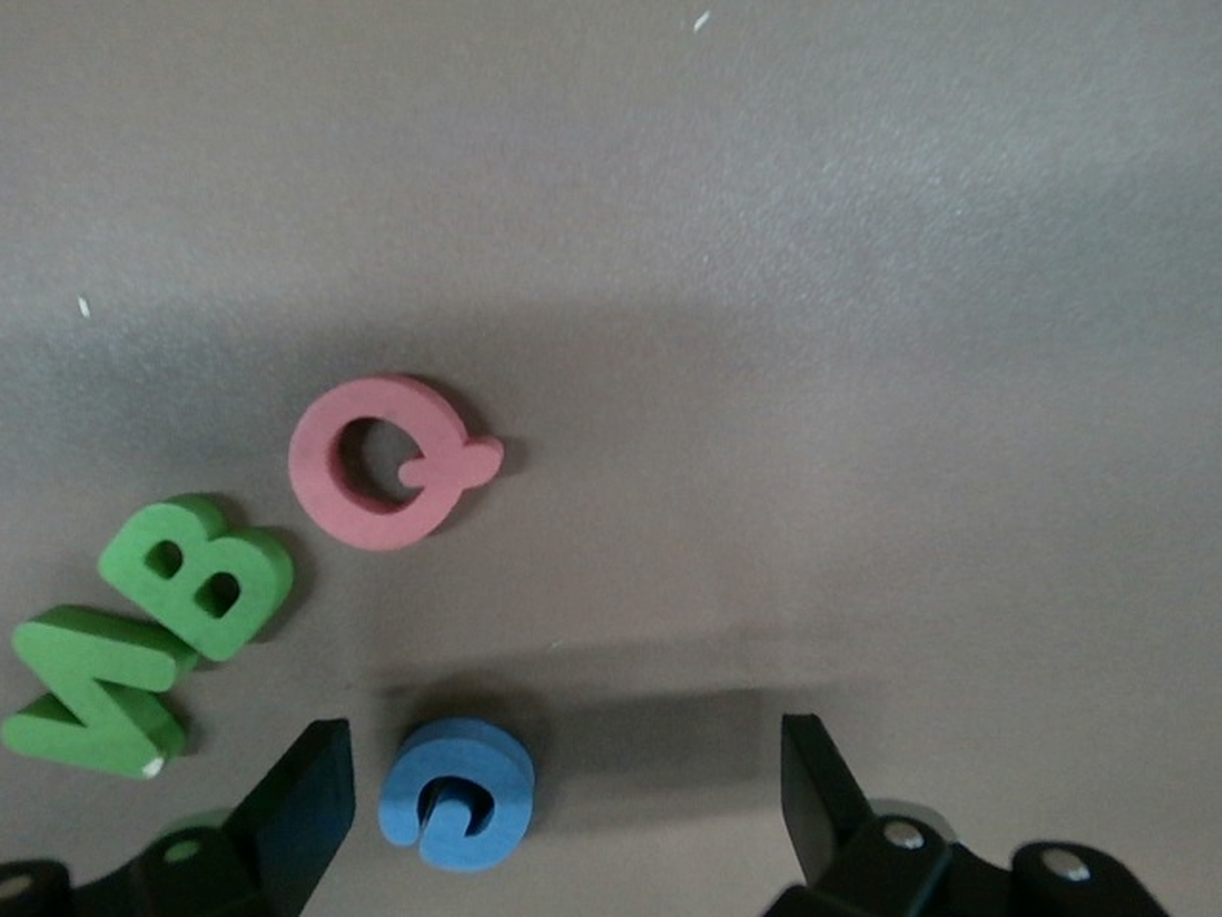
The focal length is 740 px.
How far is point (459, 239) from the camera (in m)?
0.137
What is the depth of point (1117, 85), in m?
0.133
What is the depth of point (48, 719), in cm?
14.8
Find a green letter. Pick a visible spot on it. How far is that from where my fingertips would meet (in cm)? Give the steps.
Where the fingertips would meet: pixel (566, 730), depth ≈ 16.4 cm
Green letter: pixel (107, 726), depth ≈ 14.8 cm
Ahead = object depth - fingertip depth = 14.8 - 16.4 = -1.6 cm
Right of the fingertips ≈ -9.2 cm
Down from the fingertips ≈ -0.6 cm
Straight-line distance = sqrt(ahead^2 + right^2 + down^2) = sqrt((-1.6)^2 + (-9.2)^2 + (-0.6)^2) = 9.4 cm
